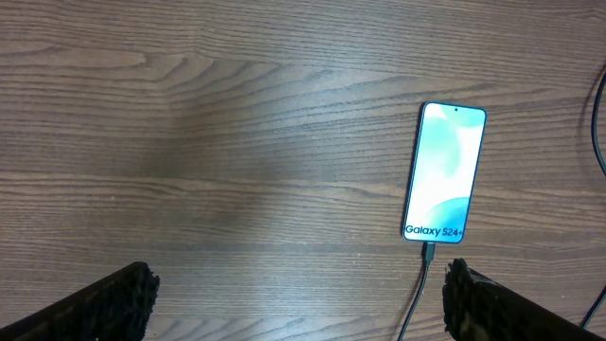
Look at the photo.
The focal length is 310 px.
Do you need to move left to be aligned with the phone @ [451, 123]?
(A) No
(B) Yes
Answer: A
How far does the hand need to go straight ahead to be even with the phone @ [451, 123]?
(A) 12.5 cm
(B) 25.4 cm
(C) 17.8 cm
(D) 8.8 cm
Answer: B
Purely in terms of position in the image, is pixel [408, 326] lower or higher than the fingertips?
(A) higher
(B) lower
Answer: B
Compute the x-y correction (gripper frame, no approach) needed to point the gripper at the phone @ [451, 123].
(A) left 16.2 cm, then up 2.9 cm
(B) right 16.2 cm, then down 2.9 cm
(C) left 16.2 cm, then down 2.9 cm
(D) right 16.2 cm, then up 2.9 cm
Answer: B
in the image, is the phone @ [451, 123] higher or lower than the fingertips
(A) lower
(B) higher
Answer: B
